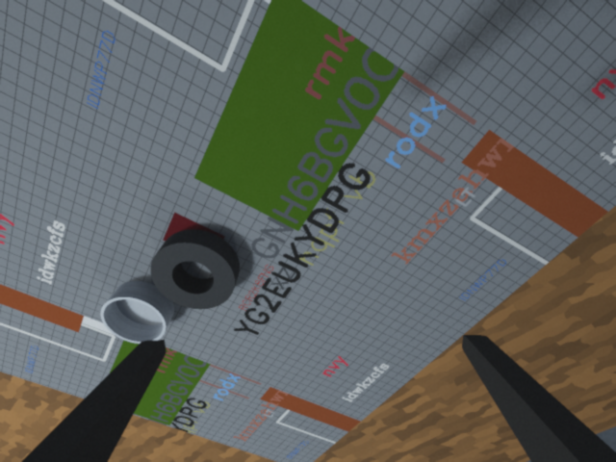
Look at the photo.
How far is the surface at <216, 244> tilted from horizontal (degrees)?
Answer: 90 deg
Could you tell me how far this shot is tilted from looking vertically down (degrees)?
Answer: 31 deg
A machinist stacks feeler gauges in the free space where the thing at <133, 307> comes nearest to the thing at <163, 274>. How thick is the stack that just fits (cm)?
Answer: 1.4 cm
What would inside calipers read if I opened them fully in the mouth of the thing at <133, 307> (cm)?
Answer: 4.9 cm
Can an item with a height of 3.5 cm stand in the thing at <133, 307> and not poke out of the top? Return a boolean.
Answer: false
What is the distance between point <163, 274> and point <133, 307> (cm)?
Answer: 7.0 cm
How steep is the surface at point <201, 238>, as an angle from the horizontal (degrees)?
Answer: 90 deg
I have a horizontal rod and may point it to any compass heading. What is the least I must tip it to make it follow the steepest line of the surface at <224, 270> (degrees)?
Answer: 1 deg
